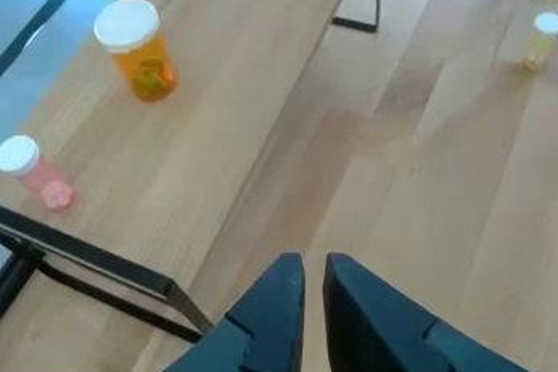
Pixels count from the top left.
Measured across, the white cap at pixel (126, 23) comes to 4.4 cm.
